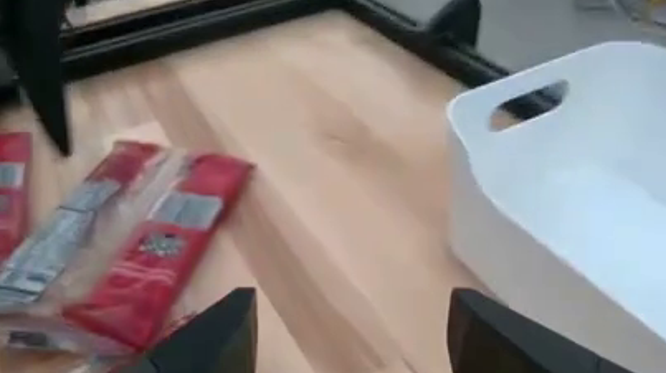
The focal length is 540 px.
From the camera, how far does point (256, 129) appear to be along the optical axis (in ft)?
1.291

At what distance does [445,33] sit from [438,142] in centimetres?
12.6

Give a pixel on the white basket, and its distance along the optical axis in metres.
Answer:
(663,203), 0.312 metres

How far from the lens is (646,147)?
0.313 meters

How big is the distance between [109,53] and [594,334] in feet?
1.405

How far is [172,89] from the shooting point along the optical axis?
44.2 centimetres

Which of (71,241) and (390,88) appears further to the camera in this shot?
(390,88)

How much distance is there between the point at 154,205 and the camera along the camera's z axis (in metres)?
0.323

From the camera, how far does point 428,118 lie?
399mm

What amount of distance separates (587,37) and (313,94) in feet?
7.573

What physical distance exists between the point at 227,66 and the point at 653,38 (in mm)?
2406

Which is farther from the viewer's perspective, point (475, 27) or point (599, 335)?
point (475, 27)

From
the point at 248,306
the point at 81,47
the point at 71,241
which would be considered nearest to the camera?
the point at 248,306

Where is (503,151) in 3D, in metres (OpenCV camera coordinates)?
(0.093, -0.019, 0.301)

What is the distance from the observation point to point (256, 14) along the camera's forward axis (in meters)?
0.520

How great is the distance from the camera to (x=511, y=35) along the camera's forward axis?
2421 mm

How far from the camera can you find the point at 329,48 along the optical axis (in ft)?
1.605

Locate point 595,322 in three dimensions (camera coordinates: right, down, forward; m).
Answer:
(0.103, 0.054, 0.211)
